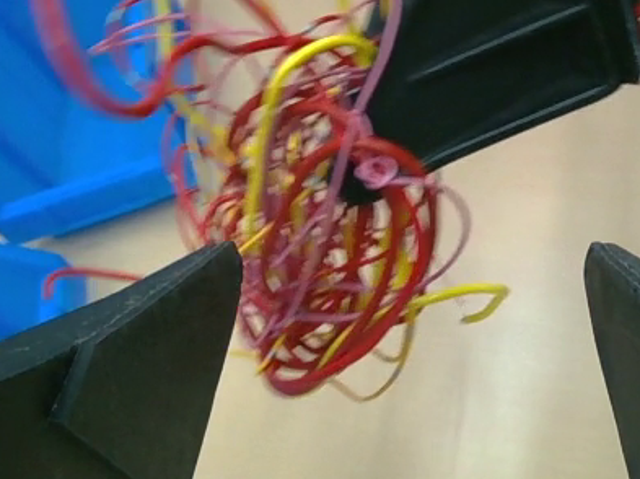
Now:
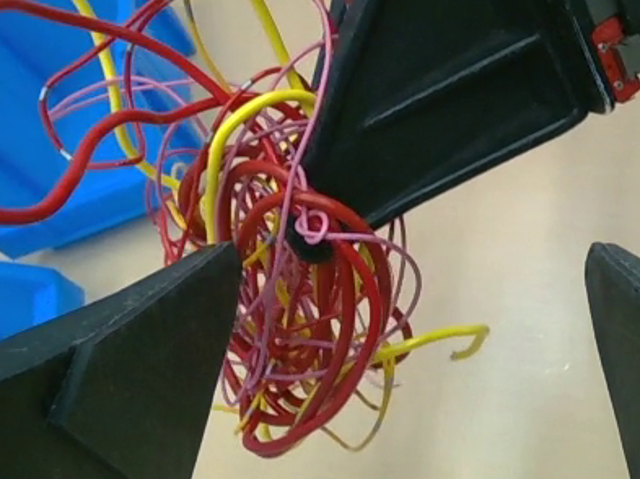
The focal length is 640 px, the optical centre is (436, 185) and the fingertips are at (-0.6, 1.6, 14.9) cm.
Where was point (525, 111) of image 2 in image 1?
[562, 78]
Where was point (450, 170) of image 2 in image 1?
[489, 128]
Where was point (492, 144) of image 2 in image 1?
[530, 106]
